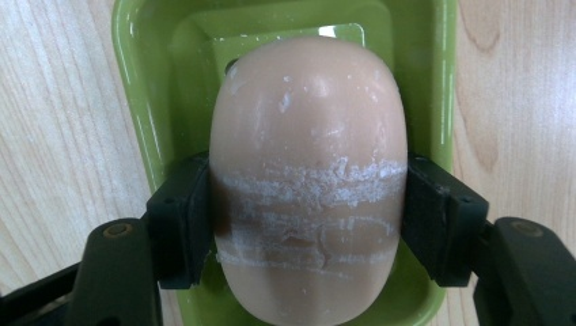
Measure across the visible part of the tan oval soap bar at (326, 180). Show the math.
Physical size ≈ 5.0 cm
Edges: (211, 180), (404, 180)
Apparent size = 404 − 211 = 193 px
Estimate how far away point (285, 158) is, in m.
0.068
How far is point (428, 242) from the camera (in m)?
0.076
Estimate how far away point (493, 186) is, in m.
0.131
